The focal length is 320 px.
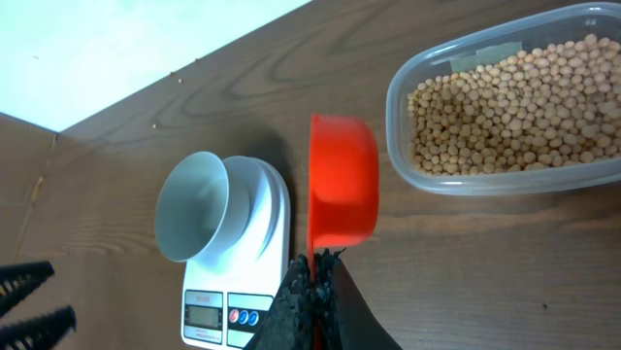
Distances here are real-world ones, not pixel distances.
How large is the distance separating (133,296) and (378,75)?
1.549 ft

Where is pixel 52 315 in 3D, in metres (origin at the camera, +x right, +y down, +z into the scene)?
(-0.179, 0.100, 0.219)

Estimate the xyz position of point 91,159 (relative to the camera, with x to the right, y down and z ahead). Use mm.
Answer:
(-495, -30, 715)

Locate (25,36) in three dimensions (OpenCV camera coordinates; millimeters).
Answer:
(-491, -238, 544)

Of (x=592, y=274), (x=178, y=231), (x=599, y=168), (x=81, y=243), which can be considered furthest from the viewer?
(x=81, y=243)

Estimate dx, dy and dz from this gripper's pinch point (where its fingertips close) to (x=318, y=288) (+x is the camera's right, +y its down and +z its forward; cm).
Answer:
(0.3, -0.6, -1.6)

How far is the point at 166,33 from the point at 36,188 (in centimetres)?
65.3

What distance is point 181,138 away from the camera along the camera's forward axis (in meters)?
0.534

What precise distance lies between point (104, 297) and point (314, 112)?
0.464m

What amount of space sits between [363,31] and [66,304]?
694mm

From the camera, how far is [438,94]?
257mm

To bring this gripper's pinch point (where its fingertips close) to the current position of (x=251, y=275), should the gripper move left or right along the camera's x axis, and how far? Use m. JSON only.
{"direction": "left", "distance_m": 0.060}

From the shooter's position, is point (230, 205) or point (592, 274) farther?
point (230, 205)

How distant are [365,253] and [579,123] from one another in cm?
19.0

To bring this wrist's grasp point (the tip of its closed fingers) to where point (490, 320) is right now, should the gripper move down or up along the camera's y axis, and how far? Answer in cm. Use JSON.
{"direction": "down", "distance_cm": 7.5}

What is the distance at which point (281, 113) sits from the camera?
0.421 meters

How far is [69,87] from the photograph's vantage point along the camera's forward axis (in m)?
0.684

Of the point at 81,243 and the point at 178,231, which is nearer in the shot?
the point at 178,231

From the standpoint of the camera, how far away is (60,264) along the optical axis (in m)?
0.641

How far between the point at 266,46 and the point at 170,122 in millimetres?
231

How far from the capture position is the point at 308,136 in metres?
0.384

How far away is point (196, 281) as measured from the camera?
0.381 meters

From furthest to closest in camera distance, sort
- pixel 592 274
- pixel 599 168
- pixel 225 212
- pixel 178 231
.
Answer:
pixel 178 231 > pixel 225 212 > pixel 592 274 > pixel 599 168

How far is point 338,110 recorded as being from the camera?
0.371 metres

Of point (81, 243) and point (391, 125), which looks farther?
point (81, 243)

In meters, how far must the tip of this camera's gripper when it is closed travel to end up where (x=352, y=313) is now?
0.033

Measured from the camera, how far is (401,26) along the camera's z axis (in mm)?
359
